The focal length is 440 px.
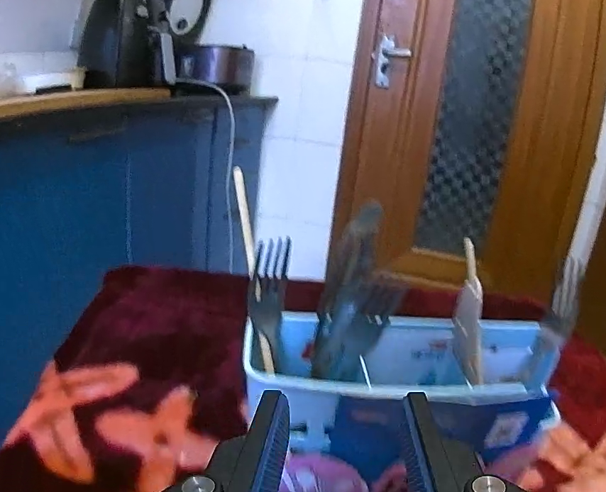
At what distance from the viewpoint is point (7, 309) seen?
587 mm

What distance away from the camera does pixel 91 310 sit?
1.401 feet

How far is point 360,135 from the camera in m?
1.452

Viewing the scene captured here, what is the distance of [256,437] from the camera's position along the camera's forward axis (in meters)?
0.094

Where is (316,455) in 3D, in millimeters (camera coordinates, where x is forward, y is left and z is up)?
(205, -5, -106)

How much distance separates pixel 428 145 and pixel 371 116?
213 millimetres

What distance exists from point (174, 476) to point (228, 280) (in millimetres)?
283

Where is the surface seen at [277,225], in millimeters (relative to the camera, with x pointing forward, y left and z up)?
(1664, 96, 77)

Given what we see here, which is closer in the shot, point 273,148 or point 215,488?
point 215,488

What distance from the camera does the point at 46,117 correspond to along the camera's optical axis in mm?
599

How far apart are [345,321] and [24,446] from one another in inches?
10.29

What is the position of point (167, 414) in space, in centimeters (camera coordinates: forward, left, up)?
(29.9, 10.3, -12.2)

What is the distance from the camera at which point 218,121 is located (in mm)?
1180

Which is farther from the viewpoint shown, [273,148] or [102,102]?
[273,148]

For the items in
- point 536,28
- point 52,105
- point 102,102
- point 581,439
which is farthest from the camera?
point 536,28

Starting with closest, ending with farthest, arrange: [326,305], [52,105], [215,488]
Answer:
[215,488] < [326,305] < [52,105]

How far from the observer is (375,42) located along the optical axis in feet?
4.405

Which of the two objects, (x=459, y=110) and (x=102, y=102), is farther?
(x=459, y=110)

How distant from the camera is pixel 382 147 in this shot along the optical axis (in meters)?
1.447

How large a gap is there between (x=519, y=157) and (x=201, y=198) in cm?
102.9

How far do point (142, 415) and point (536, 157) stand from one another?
4.694 ft

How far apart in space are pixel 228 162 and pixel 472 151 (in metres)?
0.795

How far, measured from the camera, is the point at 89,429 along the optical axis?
27.5cm
